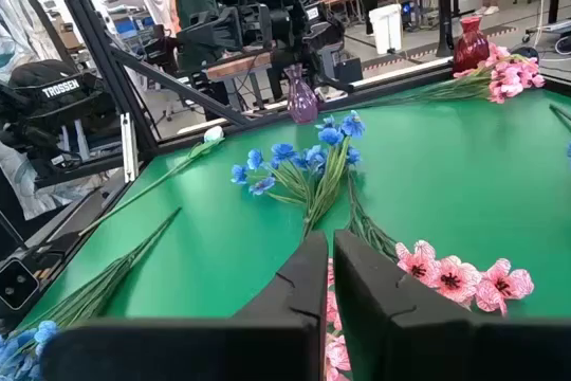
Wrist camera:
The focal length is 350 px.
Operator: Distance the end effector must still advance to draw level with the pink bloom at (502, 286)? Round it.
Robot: 0.10 metres
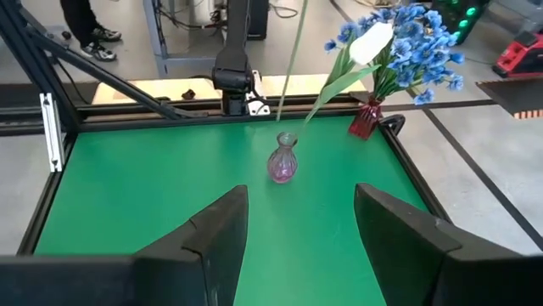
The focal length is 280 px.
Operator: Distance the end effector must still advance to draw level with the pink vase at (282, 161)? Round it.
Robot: 0.39 metres
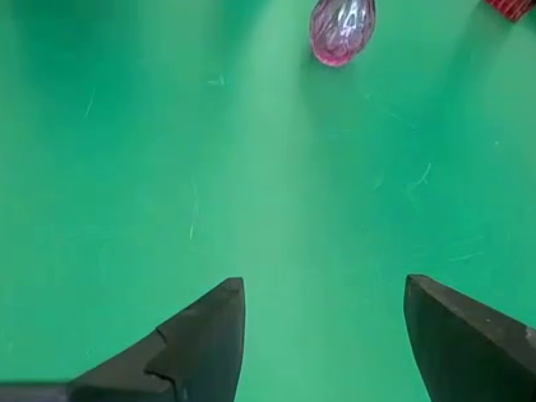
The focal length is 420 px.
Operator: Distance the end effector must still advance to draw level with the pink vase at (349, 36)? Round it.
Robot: 0.32 metres
